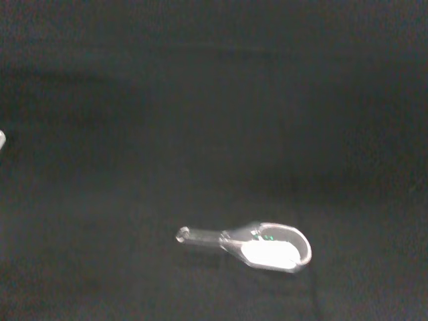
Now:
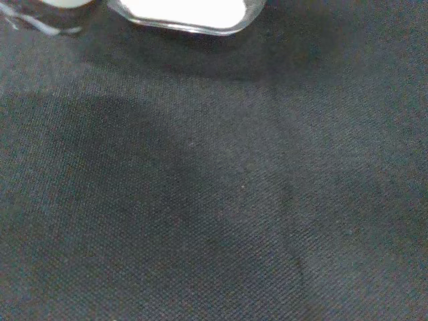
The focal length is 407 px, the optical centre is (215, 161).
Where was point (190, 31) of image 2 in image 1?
[278, 268]
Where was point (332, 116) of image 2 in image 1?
[344, 312]
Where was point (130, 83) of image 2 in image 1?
[255, 297]
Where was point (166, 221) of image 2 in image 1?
out of view
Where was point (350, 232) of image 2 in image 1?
out of view
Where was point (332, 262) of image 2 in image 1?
out of view
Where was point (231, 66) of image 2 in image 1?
[297, 285]
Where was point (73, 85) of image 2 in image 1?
[232, 299]
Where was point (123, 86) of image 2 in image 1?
[253, 299]
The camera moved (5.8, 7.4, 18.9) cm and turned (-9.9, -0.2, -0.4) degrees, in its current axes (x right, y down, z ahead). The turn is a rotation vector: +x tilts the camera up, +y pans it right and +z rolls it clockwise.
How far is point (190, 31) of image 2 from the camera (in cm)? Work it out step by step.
Same point in image 1: (278, 268)
Lens distortion: small
Without the rotation = (278, 268) rotated by (9.9, 0.2, 0.4) degrees = (277, 196)
Parallax in y = 196 − 31 = 165 px
Pixels from centre = 196 − 161 = 35 px
Depth = (focal length × move down − pixels from centre × move ahead) ÷ parallax = (407 × 7.4 − 35 × 18.9) ÷ 165 = (3011.8 − 661.5) ÷ 165 = 2350.3 ÷ 165 = 14.2 cm
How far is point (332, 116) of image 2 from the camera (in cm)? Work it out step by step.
Same point in image 1: (344, 312)
Lens distortion: small
Without the rotation = (344, 312) rotated by (9.9, 0.2, 0.4) degrees = (339, 237)
Parallax in y = 237 − 116 = 121 px
Pixels from centre = 237 − 161 = 76 px
Depth = (focal length × move down − pixels from centre × move ahead) ÷ parallax = (407 × 7.4 − 76 × 18.9) ÷ 121 = (3011.8 − 1436.4) ÷ 121 = 1575.4 ÷ 121 = 13.0 cm
